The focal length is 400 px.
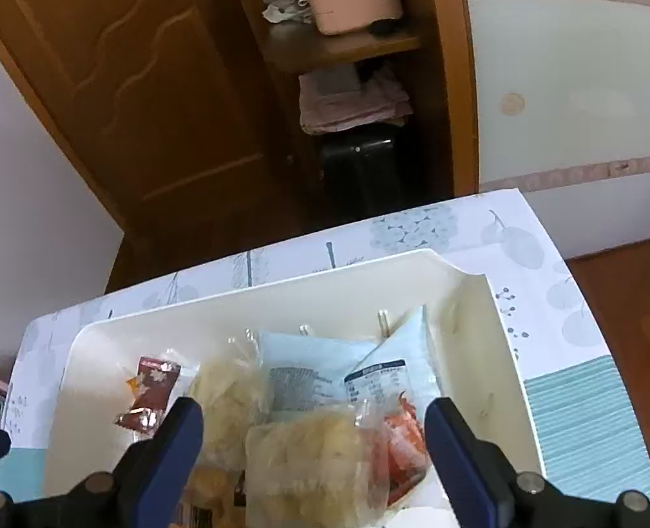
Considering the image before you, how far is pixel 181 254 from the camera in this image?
4.904ft

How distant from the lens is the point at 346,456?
16.4 cm

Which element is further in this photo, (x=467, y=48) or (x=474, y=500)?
(x=467, y=48)

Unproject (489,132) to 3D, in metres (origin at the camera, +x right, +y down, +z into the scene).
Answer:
(0.327, -0.267, 0.711)

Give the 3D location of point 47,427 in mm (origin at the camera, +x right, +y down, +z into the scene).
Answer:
(-308, 175, 329)

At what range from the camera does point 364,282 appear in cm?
25.4

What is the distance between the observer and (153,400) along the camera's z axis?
0.267 metres

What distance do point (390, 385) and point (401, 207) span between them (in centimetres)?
93.2

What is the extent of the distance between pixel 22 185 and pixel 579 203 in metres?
1.682

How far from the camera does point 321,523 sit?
0.491 feet

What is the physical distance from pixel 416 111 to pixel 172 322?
2.643 ft

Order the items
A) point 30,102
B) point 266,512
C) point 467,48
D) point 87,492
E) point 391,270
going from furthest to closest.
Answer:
point 30,102
point 467,48
point 391,270
point 266,512
point 87,492

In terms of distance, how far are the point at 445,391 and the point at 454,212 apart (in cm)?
18.4

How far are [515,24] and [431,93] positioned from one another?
232 millimetres

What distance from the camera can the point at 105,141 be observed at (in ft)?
4.193

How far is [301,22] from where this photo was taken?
2.769 feet

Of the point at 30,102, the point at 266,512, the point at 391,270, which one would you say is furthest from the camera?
the point at 30,102

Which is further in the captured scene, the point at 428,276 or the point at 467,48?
the point at 467,48

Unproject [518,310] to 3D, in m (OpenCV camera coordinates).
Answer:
(0.156, 0.035, 0.288)

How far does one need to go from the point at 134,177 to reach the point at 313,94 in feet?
2.731

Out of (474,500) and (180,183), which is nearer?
(474,500)

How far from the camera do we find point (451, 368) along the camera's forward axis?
0.270 meters

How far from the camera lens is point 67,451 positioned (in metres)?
0.224
